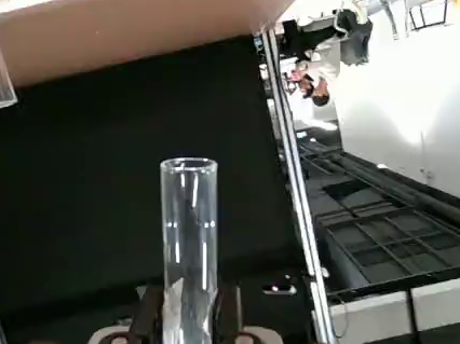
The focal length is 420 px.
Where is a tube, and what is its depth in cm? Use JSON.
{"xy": [189, 178], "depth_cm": 13.4}
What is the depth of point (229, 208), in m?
1.427
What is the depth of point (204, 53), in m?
1.358
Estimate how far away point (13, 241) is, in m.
1.440
